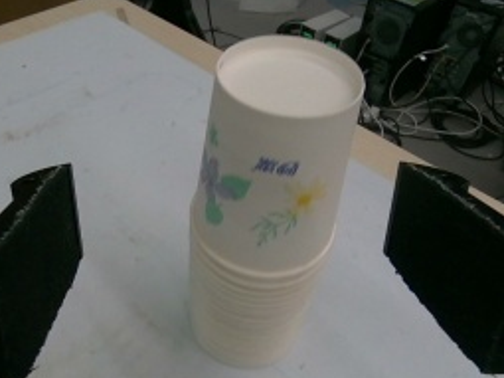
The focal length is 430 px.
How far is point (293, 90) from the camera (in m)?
0.150
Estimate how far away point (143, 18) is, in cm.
62.9
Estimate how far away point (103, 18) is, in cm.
58.8
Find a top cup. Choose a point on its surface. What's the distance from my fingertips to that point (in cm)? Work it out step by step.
Where the fingertips would meet: pixel (233, 238), depth: about 11.2 cm
Top cup: pixel (287, 82), depth: about 15.4 cm
Forward = object depth - fingertip depth = 15.4 - 11.2 = 4.2 cm
Right of the fingertips: about 2.3 cm
Down from the fingertips: about -5.3 cm
Total distance = sqrt(forward^2 + right^2 + down^2) = sqrt(4.2^2 + 2.3^2 + (-5.3)^2) = 7.1 cm
